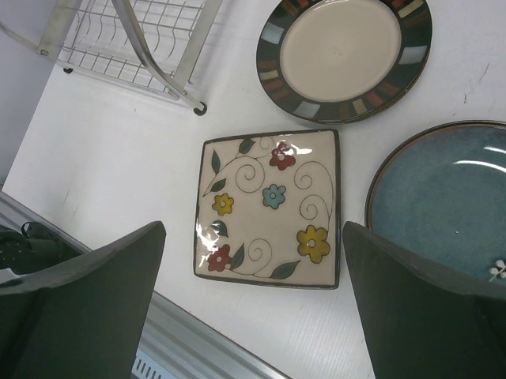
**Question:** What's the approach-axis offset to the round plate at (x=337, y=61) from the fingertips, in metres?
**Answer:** 0.321 metres in the pointing direction.

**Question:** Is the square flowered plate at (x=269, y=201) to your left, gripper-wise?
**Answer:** nope

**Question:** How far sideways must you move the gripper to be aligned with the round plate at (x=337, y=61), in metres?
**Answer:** About 0.115 metres to the right, I think.

